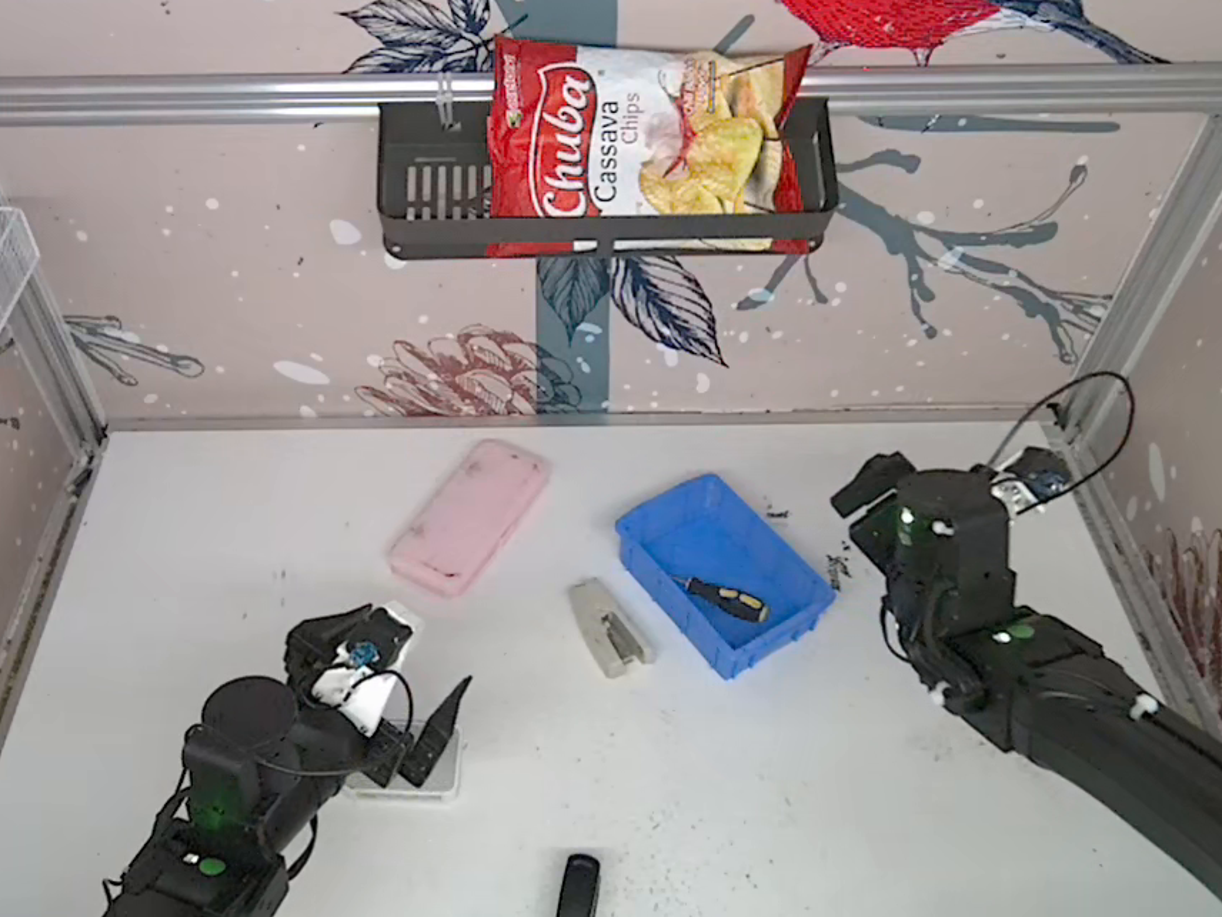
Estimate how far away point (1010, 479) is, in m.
0.74
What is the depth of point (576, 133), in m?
0.90
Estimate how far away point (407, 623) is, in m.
0.70
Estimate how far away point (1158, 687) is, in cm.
101.6
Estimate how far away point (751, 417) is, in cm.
126.2
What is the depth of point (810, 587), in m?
1.02
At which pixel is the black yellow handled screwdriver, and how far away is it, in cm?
(745, 604), 103.6 cm
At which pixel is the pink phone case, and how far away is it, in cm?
(464, 513), 113.1 cm
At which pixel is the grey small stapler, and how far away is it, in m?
(614, 644), 1.002 m
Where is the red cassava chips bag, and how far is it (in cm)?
(581, 129), 89.1 cm
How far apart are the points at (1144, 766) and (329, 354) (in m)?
0.93
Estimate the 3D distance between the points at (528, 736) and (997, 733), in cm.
44.5
